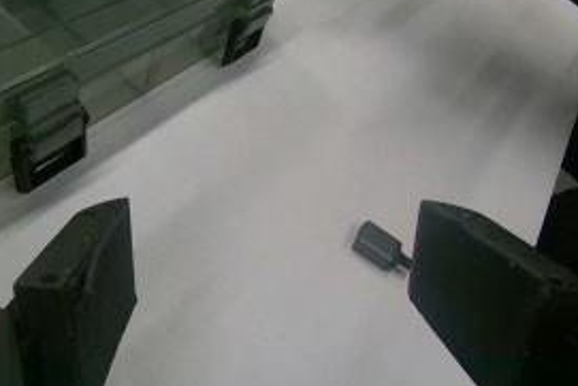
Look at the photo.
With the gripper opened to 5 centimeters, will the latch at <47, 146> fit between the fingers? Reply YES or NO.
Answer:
YES
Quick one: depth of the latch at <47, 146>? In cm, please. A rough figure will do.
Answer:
15 centimeters
